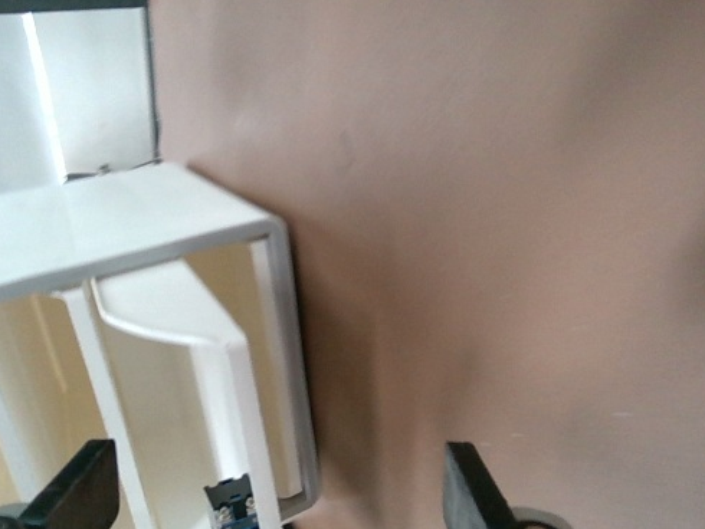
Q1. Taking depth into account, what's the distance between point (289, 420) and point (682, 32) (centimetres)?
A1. approximately 40.0 centimetres

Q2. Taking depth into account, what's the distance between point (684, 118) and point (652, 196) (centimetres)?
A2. approximately 2.3 centimetres

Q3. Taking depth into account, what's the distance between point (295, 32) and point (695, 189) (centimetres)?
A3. approximately 26.3 centimetres

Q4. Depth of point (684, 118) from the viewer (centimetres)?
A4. approximately 15.6 centimetres

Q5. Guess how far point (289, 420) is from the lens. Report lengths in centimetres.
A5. approximately 47.3 centimetres

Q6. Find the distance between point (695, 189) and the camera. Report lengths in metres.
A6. approximately 0.158 metres

